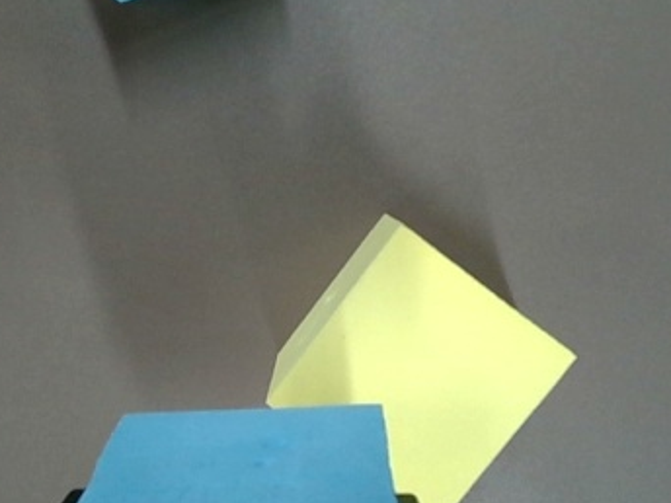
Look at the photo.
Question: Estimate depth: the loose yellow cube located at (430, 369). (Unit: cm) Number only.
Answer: 20.8

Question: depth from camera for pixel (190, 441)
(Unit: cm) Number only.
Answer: 15.4

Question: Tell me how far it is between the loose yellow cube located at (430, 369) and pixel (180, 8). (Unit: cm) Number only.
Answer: 14.6

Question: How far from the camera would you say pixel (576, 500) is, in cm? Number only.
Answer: 27.6

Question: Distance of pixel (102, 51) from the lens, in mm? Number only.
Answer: 255

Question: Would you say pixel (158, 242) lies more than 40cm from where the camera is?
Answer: no

